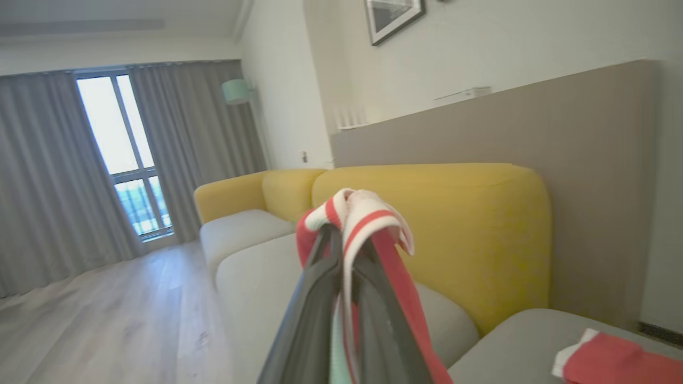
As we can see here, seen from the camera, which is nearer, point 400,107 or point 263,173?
point 400,107

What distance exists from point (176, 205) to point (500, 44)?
3419mm

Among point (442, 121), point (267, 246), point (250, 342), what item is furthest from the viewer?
point (267, 246)

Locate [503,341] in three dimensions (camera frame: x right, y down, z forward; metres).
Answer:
(0.344, 0.293, 0.540)

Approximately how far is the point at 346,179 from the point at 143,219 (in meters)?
3.006

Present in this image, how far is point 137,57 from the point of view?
2.755 meters

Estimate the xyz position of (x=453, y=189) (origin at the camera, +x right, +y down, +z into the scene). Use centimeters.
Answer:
(31.7, -4.2, 73.2)

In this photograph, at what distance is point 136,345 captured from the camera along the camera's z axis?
1334 mm

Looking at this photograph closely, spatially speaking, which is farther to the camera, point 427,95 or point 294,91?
point 294,91

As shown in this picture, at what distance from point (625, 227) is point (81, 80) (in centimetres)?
432.1

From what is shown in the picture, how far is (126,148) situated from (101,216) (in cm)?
82.0

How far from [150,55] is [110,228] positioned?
198.8 centimetres

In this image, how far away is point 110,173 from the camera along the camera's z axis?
2.811m

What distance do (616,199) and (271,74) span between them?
2633 mm

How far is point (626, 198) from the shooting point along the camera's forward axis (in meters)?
0.618

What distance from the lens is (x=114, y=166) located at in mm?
2896

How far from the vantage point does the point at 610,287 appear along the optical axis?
0.688 meters

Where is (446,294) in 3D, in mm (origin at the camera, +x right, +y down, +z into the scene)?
(319, 275, 787)

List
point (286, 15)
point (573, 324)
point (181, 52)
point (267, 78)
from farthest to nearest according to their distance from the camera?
point (181, 52) → point (267, 78) → point (286, 15) → point (573, 324)

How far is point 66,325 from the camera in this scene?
1639 millimetres

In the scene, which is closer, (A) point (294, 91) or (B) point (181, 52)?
(A) point (294, 91)

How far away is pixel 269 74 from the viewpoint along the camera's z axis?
255.3 cm

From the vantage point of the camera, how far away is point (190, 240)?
318.1cm
